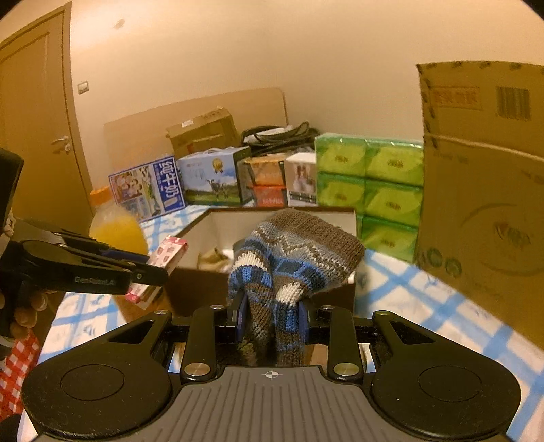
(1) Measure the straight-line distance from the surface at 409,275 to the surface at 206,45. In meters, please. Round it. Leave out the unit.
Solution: 1.91
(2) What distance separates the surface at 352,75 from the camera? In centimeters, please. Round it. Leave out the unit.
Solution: 110
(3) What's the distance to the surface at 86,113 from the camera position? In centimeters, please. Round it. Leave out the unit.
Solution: 129
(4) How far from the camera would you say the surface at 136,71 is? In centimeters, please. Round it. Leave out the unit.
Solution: 132
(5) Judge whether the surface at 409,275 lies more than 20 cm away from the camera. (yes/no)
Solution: yes
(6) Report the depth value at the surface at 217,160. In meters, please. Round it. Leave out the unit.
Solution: 0.89
